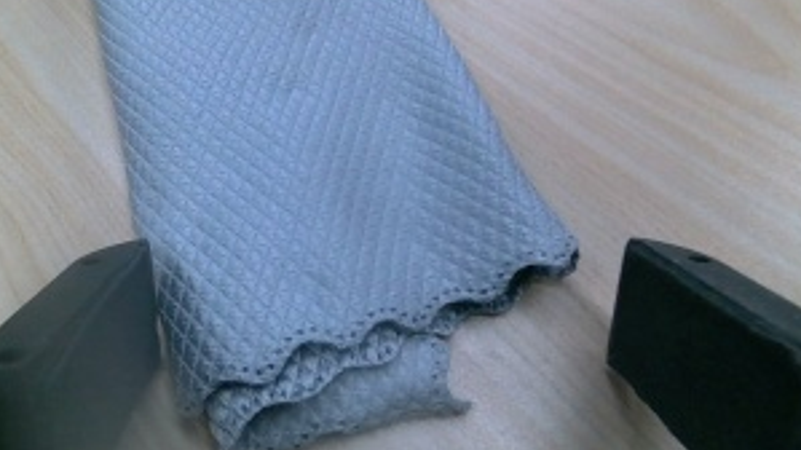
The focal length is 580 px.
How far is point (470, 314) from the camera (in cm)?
10.4
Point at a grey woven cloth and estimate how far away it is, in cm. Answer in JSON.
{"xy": [346, 218], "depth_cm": 9.3}
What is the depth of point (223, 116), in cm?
10.3
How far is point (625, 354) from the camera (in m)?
0.089
